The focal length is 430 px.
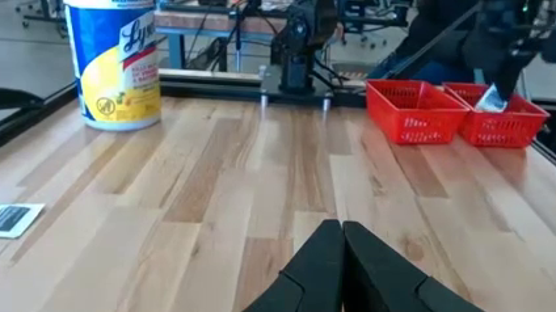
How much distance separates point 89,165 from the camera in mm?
512

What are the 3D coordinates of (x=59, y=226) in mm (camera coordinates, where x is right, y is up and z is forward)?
(-199, -65, 401)

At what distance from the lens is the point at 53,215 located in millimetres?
416

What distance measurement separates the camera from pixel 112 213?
0.42 m

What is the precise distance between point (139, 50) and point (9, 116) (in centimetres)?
19.7

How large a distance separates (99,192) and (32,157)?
126 mm

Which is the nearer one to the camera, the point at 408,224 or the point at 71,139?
the point at 408,224

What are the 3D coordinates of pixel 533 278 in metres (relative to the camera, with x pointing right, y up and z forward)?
(0.219, -0.105, 0.344)

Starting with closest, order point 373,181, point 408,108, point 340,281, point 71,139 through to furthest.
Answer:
point 340,281, point 373,181, point 71,139, point 408,108

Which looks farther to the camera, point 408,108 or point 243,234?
point 408,108

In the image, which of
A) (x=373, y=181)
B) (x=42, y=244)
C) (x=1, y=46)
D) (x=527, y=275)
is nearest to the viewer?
(x=527, y=275)

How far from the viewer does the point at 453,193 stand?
477 mm

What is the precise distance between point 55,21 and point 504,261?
5523 mm

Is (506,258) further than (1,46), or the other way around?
(1,46)

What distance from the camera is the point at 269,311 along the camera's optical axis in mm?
60

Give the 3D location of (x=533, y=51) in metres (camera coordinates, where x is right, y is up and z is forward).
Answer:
(0.326, 0.134, 0.522)

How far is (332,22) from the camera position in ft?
2.36

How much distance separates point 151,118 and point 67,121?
12.0 cm

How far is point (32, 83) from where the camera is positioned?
3.30 m

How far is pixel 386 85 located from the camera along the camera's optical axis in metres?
0.69

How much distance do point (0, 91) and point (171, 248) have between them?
39.5cm

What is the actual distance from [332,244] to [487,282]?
31.4 cm

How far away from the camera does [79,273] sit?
1.129 ft
